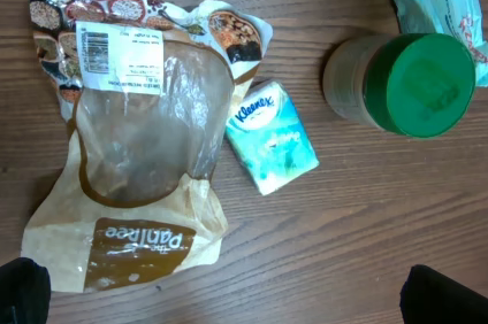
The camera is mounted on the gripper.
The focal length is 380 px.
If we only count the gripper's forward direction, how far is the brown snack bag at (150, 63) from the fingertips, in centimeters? approximately 15.0 centimeters
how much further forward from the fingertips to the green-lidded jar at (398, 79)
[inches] approximately 6.0 inches
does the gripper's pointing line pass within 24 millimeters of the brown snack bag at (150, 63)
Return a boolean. false
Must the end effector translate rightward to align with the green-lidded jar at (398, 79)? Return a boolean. true
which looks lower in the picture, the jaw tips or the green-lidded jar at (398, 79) the jaw tips
